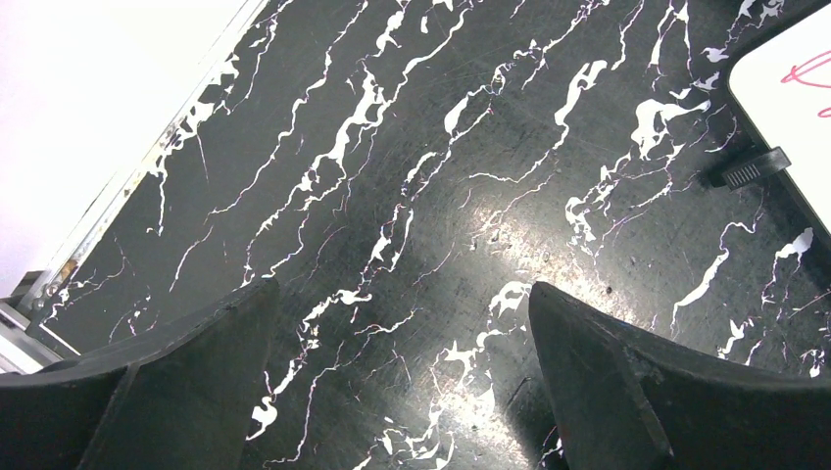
The Euclidean distance from the gripper fingertips to the whiteboard at [780, 75] is 26 centimetres.
